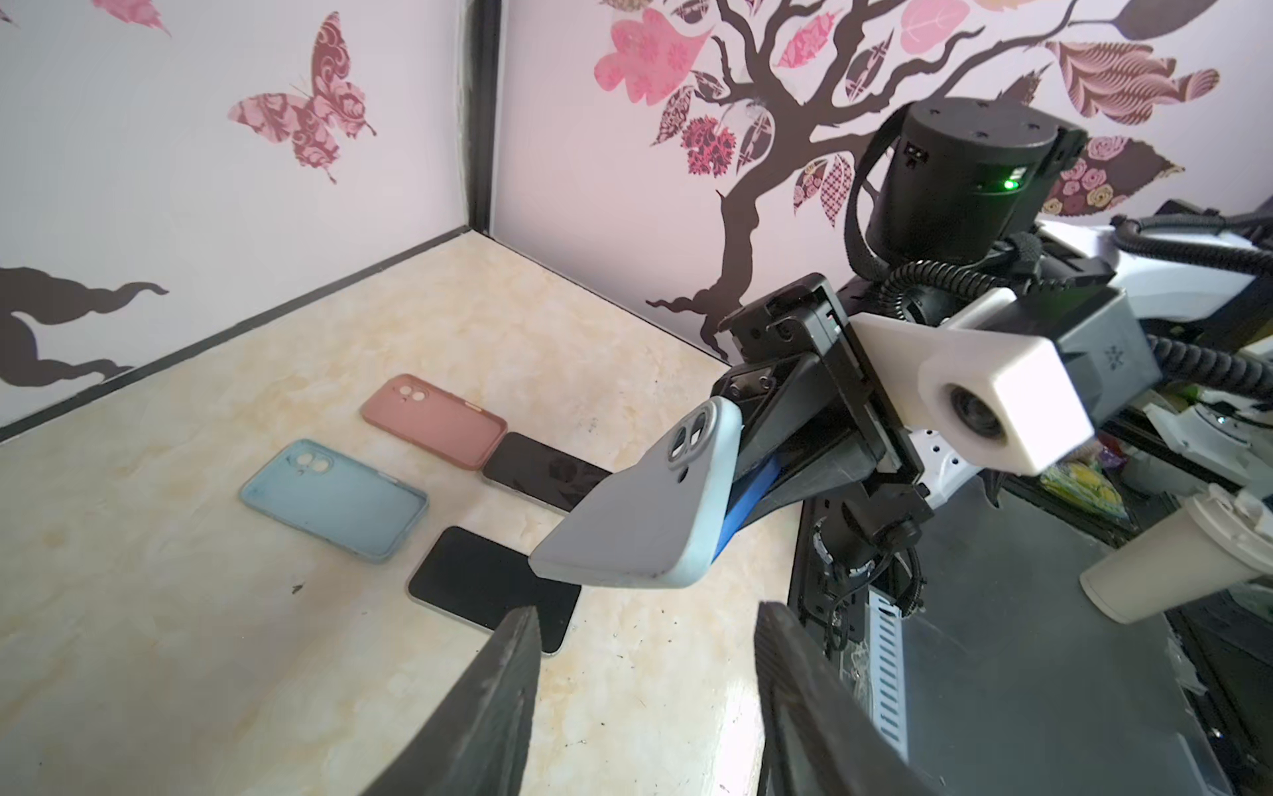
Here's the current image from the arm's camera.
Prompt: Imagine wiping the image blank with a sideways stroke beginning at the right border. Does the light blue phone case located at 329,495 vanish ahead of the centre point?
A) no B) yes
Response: A) no

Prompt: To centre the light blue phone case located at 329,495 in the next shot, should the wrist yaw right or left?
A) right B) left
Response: B) left

